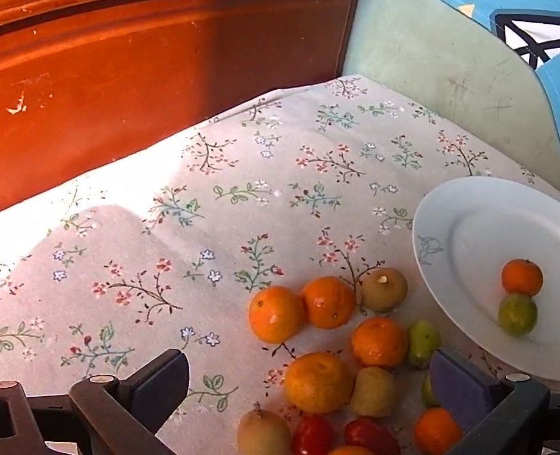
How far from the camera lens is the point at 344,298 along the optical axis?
25.2cm

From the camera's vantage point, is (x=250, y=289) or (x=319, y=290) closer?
(x=319, y=290)

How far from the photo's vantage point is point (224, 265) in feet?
0.957

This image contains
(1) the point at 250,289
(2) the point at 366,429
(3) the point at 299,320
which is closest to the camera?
(2) the point at 366,429

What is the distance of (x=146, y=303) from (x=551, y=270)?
1.008 feet

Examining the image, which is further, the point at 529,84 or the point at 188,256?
the point at 529,84

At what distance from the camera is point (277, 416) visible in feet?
0.658

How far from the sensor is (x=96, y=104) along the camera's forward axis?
327 mm

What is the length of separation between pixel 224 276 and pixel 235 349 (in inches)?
2.17

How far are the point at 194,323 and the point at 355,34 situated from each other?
41.4 cm

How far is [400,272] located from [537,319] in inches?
3.90

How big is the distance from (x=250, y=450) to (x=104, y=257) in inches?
6.46

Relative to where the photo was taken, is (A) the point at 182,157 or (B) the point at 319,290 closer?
(B) the point at 319,290

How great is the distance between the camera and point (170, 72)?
0.361 meters

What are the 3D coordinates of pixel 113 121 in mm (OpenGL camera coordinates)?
(-140, 89, -348)

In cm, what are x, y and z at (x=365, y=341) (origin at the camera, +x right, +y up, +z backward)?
(4.6, -6.2, -23.4)

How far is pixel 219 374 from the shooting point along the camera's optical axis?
0.766ft

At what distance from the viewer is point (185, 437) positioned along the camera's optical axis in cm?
20.2

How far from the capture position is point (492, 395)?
0.094 metres

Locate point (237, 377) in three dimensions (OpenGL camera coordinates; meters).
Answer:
(-0.024, -0.082, -0.233)

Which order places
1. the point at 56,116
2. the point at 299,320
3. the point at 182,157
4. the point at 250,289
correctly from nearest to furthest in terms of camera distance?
1. the point at 299,320
2. the point at 250,289
3. the point at 56,116
4. the point at 182,157

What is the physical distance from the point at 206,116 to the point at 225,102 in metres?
0.025

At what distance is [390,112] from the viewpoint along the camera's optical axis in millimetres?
461
